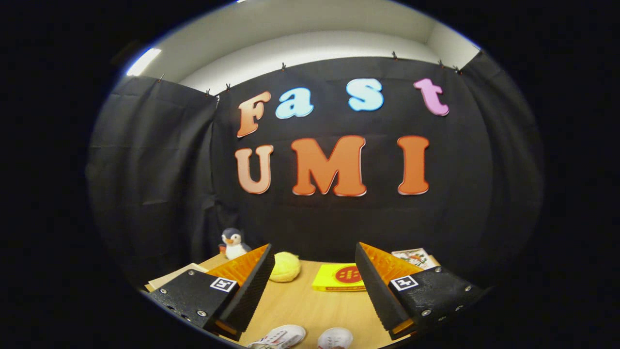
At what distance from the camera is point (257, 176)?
35.27 inches

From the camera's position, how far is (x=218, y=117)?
1.024m

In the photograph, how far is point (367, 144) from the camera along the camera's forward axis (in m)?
0.693

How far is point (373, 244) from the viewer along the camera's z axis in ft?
2.248

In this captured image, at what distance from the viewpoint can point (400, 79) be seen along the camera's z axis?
614 mm

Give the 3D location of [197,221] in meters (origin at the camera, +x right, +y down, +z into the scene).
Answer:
(-0.832, 0.331, 0.858)

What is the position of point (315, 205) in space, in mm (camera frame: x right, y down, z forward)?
(-3, 140, 782)

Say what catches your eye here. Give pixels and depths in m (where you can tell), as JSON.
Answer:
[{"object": "pale wooden table", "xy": [310, 305]}, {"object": "yellow ball", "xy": [284, 266], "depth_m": 0.515}, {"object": "yellow box", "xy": [340, 277], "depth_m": 0.475}, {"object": "printed card", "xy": [414, 257], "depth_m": 0.477}, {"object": "toy penguin", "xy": [234, 244], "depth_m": 0.630}]

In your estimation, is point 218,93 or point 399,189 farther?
point 218,93

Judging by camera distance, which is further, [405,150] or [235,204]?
[235,204]

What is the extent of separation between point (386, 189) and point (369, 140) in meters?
0.273

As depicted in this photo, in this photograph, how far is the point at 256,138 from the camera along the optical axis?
0.893m

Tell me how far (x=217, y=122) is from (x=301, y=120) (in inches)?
29.91

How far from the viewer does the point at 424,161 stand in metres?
0.613

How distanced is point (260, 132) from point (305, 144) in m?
0.324

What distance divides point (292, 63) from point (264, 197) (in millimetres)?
1069

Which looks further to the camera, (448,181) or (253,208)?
(253,208)

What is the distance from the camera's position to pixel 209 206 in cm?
93.9
